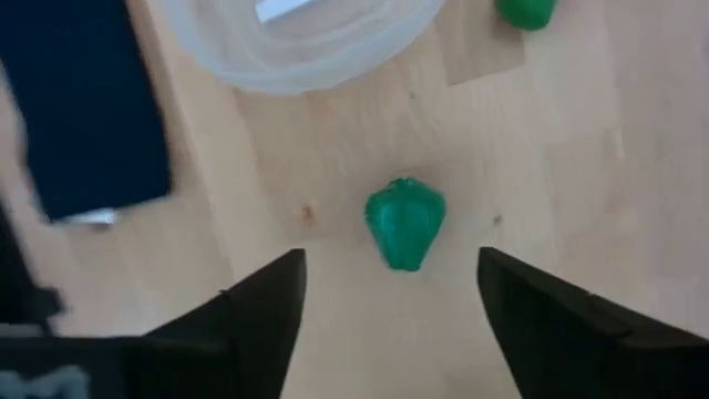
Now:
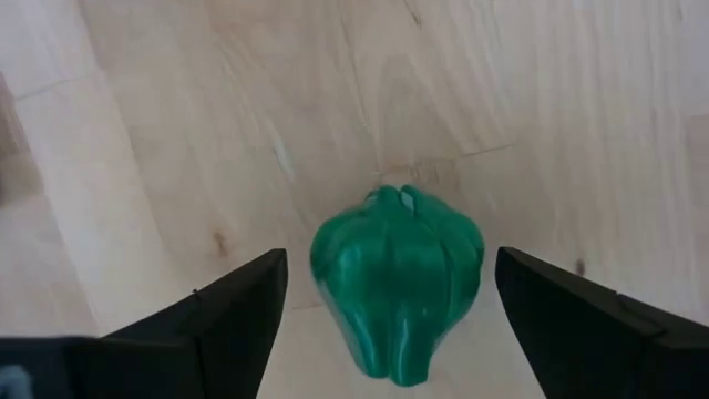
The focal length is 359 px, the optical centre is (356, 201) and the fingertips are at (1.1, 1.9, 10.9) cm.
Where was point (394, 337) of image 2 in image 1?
[405, 248]
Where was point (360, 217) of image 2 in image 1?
[388, 192]
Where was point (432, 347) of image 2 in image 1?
[423, 254]
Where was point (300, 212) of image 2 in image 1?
[351, 193]
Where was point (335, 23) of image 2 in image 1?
[371, 99]
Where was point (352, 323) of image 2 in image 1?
[386, 241]
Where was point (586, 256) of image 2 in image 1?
[501, 214]
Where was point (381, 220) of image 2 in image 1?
[399, 192]
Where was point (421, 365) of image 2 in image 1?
[418, 258]
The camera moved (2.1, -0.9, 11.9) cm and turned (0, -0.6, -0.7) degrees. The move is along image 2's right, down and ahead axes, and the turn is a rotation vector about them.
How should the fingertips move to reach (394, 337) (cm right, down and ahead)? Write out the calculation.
Same point in image 1: (405, 248)
Lens distortion: small
Without the rotation = (405, 248) rotated by (0, 0.6, 0.7) degrees = (408, 249)
Disparity in y = 249 − 337 = -88 px
Pixels from centre = 249 − 201 = 48 px
Depth = (focal length × move down − pixels from centre × move ahead) / disparity = (359 × (-0.9) − 48 × 11.9) / (-88) = (-323.1 − 571.2) / (-88) = -894.3 / (-88) = 10.2 cm
Right of the camera = (x − centre x) × depth / focal length = (394 − 356) × 10.2 / 359 = 1.1 cm
Down from the camera = (y − centre y) × depth / focal length = (337 − 201) × 10.2 / 359 = 3.9 cm
Offset = (right, down, depth) − fingertips = (1.1, 3.9, 10.2) − (1.1, 1.9, 10.9) = (0.0, 2.0, -0.7) cm
Between the fingers? maybe
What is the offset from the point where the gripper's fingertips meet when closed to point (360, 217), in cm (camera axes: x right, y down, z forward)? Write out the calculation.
Same point in image 1: (388, 192)
Lens distortion: small
Without the rotation = (388, 192) rotated by (0, 0.6, 0.7) degrees = (392, 192)
Disparity in x = 392 − 360 = 32 px
Pixels from centre = 392 − 356 = 36 px
Depth = (focal length × move right − pixels from centre × move ahead) / disparity = (359 × 2.1 − 36 × 11.9) / 32 = (753.9 − 428.4) / 32 = 325.5 / 32 = 10.2 cm
Right of the camera = (x − centre x) × depth / focal length = (360 − 356) × 10.2 / 359 = 0.1 cm
Down from the camera = (y − centre y) × depth / focal length = (217 − 201) × 10.2 / 359 = 0.5 cm
Offset = (right, down, depth) − fingertips = (0.1, 0.5, 10.2) − (1.1, 1.9, 10.9) = (-1.0, -1.4, -0.7) cm
Between the fingers? maybe
